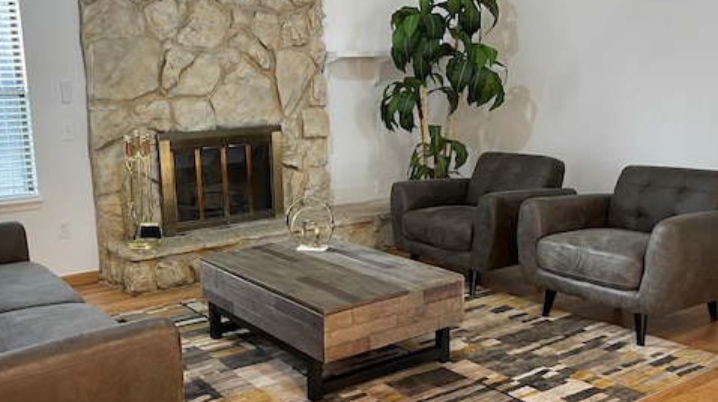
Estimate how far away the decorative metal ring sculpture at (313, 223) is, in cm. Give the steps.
Opposite edges: (310, 195), (310, 252)
Real span ≈ 29.5 cm
Span in pixels = 252 - 195 = 57 px
Focal length ≈ 670 px
Distance = focal length · real span / span in pixels = 670 · 29.5 / 57 = 346.8 cm
